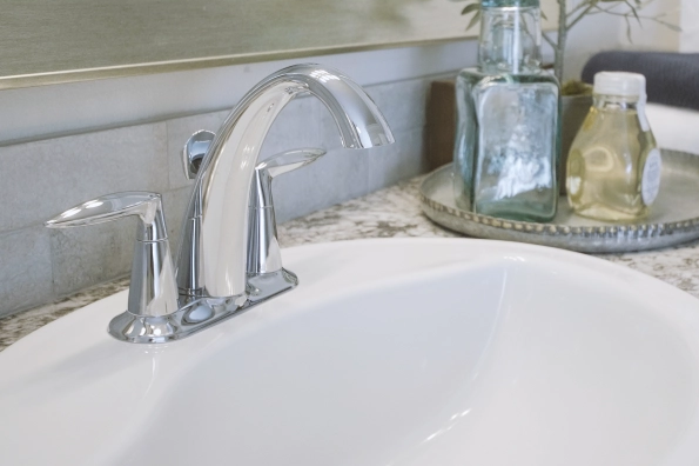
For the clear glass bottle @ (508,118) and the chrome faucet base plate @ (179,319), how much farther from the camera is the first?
24.6 centimeters
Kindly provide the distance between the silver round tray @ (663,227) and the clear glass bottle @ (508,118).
16.8 centimeters
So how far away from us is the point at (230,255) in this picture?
93.2 centimeters
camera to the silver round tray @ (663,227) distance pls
114.1 centimeters
